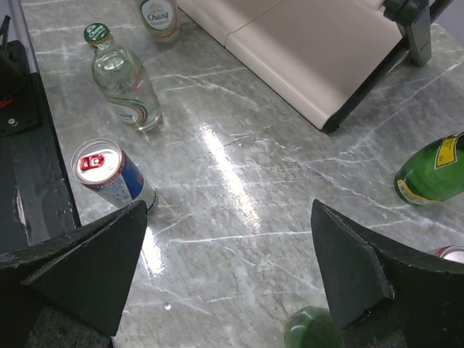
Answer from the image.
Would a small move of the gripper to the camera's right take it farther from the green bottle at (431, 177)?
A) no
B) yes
A)

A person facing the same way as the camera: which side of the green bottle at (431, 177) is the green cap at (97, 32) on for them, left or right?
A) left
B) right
A)

